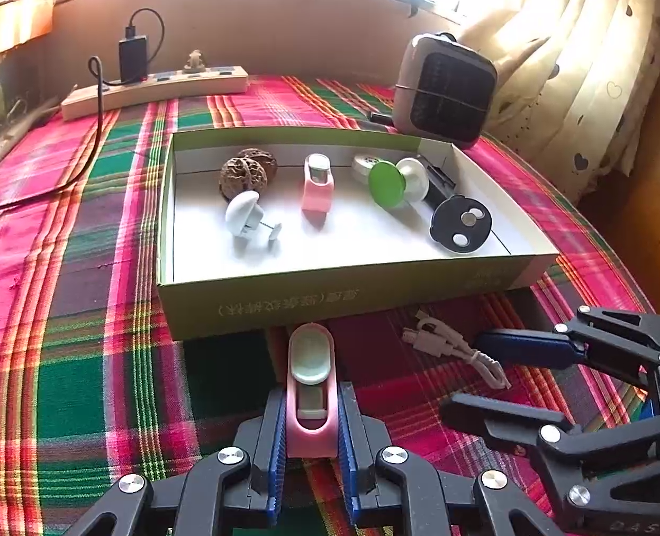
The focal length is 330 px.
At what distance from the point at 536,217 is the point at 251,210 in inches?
11.97

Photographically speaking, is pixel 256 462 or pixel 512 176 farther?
pixel 512 176

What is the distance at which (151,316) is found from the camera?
0.133 m

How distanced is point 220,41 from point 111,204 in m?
0.454

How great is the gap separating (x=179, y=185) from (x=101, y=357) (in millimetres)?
131

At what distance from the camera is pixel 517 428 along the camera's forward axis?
96 millimetres

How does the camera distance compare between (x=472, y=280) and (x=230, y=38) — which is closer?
(x=472, y=280)

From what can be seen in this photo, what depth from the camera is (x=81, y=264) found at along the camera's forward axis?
0.143m

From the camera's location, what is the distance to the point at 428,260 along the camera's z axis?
13.8cm

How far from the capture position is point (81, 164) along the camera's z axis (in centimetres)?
21.1

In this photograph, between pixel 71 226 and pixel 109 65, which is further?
pixel 109 65

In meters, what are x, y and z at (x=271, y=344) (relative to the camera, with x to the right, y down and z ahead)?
(-0.025, 0.033, 0.138)

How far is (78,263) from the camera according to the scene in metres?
0.143

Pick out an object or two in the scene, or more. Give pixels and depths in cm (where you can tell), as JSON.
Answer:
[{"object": "white knob", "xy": [246, 212], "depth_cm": 16.1}, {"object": "small heater", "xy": [442, 90], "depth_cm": 31.0}, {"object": "curtain", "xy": [590, 56]}, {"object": "green-and-white spool", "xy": [397, 183], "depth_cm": 21.0}, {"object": "charger", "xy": [133, 59], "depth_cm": 29.7}]

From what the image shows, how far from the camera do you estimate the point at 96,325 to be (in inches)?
4.81

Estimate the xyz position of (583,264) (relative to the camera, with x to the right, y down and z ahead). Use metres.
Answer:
(0.270, -0.014, 0.271)

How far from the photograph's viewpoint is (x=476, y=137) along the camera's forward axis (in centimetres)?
35.0

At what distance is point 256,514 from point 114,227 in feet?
0.590
